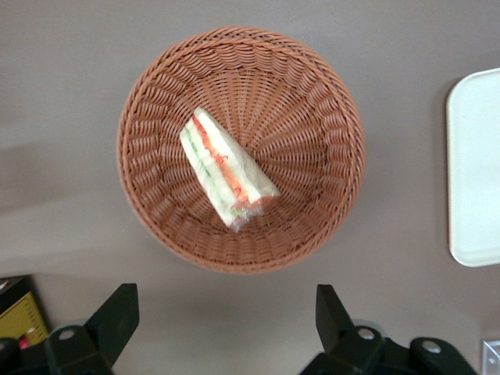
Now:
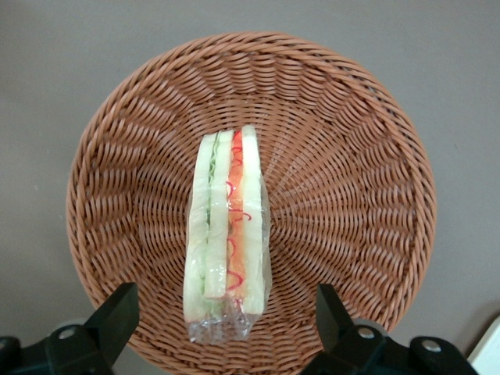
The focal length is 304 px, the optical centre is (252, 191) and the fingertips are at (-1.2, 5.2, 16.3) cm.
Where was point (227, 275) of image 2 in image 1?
[233, 192]
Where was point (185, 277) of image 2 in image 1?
[214, 207]
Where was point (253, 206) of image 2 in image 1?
[225, 150]
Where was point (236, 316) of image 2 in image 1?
[249, 207]
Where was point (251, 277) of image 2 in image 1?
[243, 183]
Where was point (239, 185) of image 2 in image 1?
[211, 144]
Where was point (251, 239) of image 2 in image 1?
[233, 166]
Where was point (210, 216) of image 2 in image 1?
[208, 171]
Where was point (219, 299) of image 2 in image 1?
[235, 205]
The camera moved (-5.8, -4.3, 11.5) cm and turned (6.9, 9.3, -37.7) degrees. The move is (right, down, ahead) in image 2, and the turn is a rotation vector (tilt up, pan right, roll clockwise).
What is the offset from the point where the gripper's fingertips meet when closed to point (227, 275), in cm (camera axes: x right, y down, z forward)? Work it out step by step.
Match in image 1: (233, 192)
Lens distortion: small
Without the rotation = (233, 192) rotated by (-6.9, -9.3, 37.7) degrees = (177, 198)
Disparity in y = 198 - 275 = -77 px
Pixels from centre = 198 - 191 = 7 px
Depth = (focal length × move down - pixels from centre × move ahead) / disparity = (304 × (-4.3) - 7 × 11.5) / (-77) = (-1307.2 - 80.5) / (-77) = -1387.7 / (-77) = 18.0 cm
Right of the camera = (x - centre x) × depth / focal length = (227 - 252) × 18.0 / 304 = -1.5 cm
Down from the camera = (y - centre y) × depth / focal length = (275 - 191) × 18.0 / 304 = 5.0 cm
From the fingertips = (right, down, depth) - fingertips = (-1.5, 5.0, 18.0) - (-1.2, 5.2, 16.3) = (-0.3, -0.2, 1.7) cm
Between the fingers? no
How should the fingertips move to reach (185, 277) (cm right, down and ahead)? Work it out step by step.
Match in image 1: (214, 207)
Lens distortion: small
Without the rotation = (214, 207) rotated by (-6.9, -9.3, 37.7) degrees = (151, 199)
Disparity in y = 199 - 277 = -78 px
Pixels from centre = 199 - 191 = 8 px
Depth = (focal length × move down - pixels from centre × move ahead) / disparity = (304 × (-4.3) - 8 × 11.5) / (-78) = (-1307.2 - 92) / (-78) = -1399.2 / (-78) = 17.9 cm
Right of the camera = (x - centre x) × depth / focal length = (185 - 252) × 17.9 / 304 = -3.9 cm
Down from the camera = (y - centre y) × depth / focal length = (277 - 191) × 17.9 / 304 = 5.1 cm
From the fingertips = (right, down, depth) - fingertips = (-3.9, 5.1, 17.9) - (-1.2, 5.2, 16.3) = (-2.7, -0.1, 1.6) cm
Between the fingers? no
